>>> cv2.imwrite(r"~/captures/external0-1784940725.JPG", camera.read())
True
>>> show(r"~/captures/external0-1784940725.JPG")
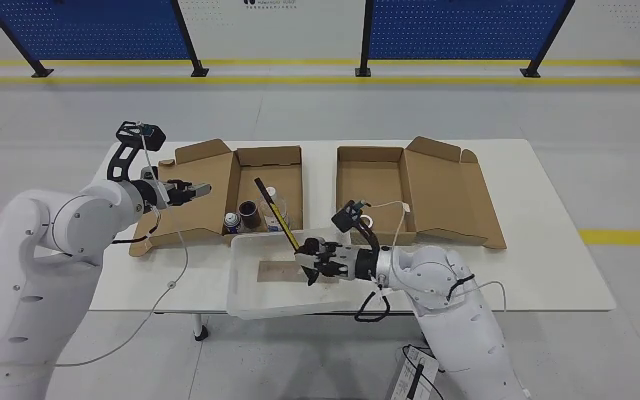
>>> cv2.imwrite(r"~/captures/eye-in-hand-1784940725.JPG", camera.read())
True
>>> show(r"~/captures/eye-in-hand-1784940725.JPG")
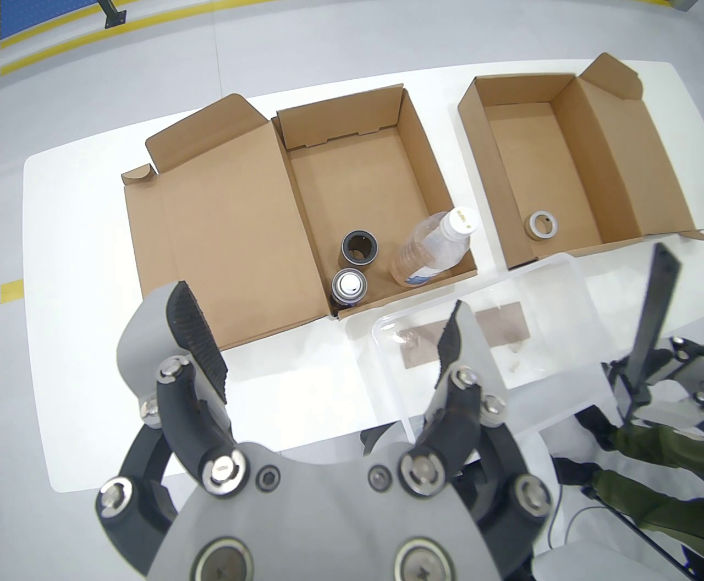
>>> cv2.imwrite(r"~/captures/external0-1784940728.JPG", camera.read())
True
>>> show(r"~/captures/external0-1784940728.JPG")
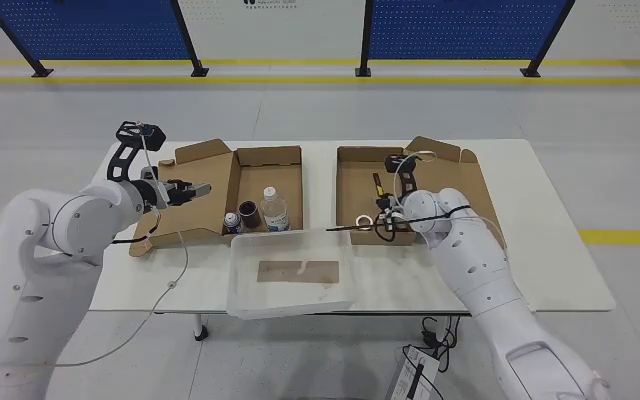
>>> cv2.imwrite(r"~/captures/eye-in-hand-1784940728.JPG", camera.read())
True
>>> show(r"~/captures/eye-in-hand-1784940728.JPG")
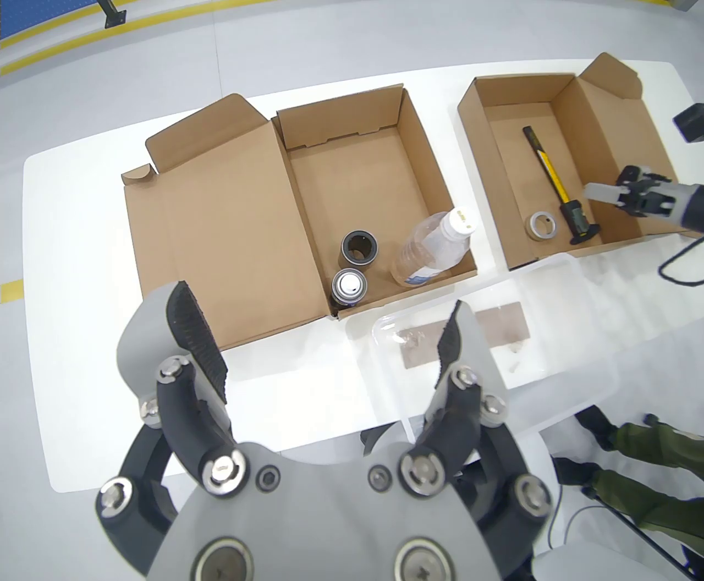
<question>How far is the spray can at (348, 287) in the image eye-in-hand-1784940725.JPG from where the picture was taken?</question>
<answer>Approximately 32.0 centimetres.</answer>
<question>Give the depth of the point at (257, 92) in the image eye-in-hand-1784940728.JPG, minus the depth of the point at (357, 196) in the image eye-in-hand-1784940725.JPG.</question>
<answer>91.0 centimetres.</answer>
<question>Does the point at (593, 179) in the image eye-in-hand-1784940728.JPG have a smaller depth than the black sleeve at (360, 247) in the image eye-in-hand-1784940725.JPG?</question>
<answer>No.</answer>
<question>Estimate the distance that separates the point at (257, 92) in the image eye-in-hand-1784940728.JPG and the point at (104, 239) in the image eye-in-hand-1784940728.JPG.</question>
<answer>Approximately 135.2 centimetres.</answer>
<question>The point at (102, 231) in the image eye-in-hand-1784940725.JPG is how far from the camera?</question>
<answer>Approximately 42.4 centimetres.</answer>
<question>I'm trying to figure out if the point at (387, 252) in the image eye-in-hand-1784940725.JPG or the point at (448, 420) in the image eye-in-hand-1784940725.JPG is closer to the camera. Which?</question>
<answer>The point at (448, 420) in the image eye-in-hand-1784940725.JPG.</answer>
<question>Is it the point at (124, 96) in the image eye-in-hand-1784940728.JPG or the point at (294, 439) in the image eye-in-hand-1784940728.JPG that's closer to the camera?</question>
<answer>The point at (294, 439) in the image eye-in-hand-1784940728.JPG.</answer>
